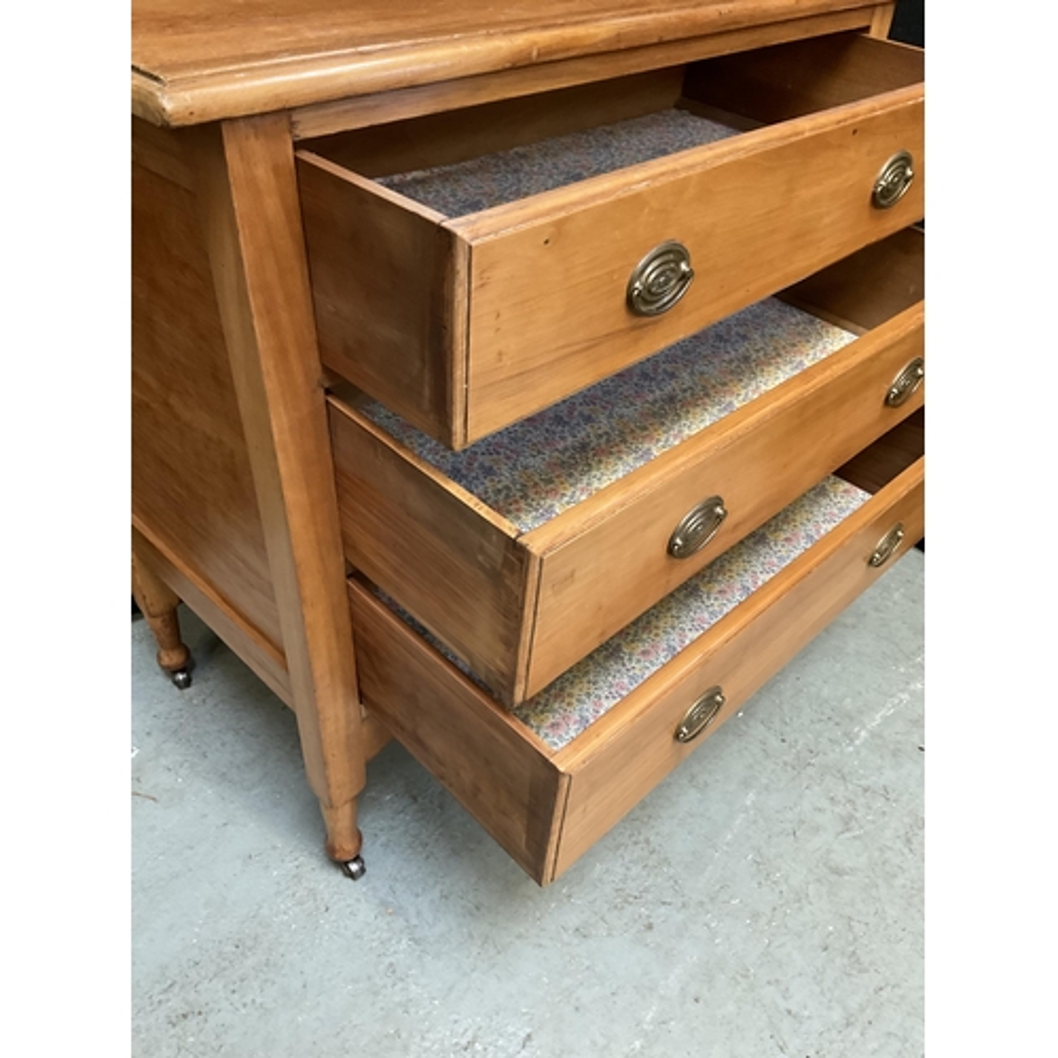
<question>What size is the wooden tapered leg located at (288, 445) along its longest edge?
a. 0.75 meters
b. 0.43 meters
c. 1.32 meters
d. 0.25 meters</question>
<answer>a</answer>
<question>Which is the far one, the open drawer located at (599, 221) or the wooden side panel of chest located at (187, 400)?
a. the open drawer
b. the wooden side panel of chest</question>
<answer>b</answer>
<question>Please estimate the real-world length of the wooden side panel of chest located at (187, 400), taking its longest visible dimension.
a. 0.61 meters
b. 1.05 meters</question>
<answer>a</answer>
